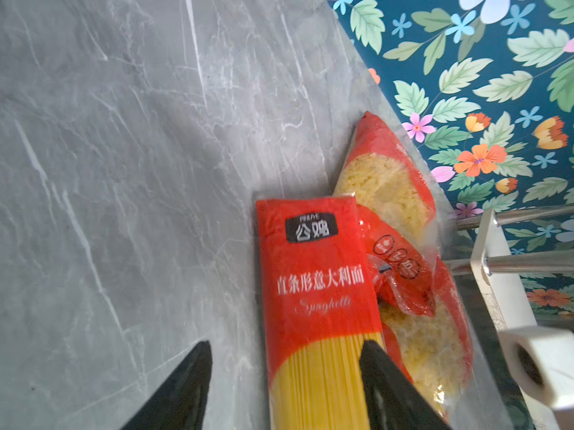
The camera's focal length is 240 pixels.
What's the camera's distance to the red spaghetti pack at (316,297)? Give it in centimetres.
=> 17.5 cm
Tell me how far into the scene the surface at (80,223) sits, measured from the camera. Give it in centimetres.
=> 13.9 cm
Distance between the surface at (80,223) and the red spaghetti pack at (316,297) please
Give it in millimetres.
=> 154 mm
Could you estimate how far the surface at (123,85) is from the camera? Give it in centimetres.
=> 16.8 cm
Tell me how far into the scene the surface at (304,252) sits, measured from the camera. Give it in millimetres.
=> 185 mm
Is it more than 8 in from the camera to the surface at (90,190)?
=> nope
